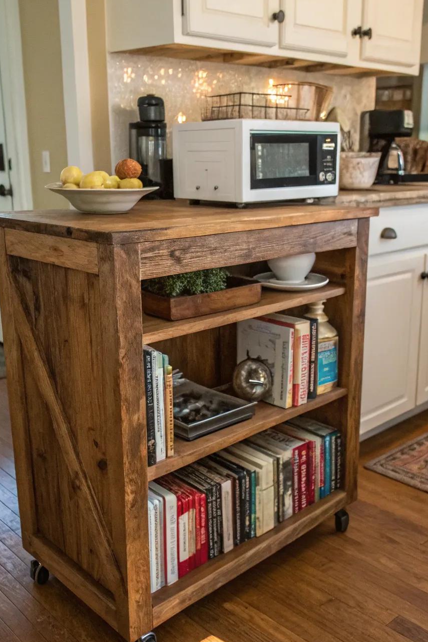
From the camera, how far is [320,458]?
6.21ft

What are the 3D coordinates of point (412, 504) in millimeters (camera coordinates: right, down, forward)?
(650, 601, 2095)

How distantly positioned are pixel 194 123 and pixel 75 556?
1.18 m

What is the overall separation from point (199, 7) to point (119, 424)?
1.29 metres

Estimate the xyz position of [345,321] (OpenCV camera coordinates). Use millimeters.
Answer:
(386, 0, 1866)

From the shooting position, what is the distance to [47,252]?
1375 millimetres

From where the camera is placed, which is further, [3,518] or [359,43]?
[359,43]

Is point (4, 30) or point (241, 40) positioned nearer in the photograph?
point (241, 40)

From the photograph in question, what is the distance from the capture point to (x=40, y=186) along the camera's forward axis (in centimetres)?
304

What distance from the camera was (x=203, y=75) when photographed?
2355mm

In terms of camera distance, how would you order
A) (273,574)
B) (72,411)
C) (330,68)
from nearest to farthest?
(72,411), (273,574), (330,68)

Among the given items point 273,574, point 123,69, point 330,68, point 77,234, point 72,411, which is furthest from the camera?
point 330,68

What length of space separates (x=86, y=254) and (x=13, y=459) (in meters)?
1.43

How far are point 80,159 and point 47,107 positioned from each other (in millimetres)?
926

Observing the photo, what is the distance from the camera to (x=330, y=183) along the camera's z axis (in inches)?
76.0

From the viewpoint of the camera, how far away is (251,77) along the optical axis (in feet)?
8.31

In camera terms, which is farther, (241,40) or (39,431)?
(241,40)

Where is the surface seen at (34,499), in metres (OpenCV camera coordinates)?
(-0.47, 0.47, 1.71)

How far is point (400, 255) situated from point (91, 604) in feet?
5.12

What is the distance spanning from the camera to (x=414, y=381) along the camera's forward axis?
256 cm

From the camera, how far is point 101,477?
1407 millimetres

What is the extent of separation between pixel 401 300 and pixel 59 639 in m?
1.59

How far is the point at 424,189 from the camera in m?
2.38
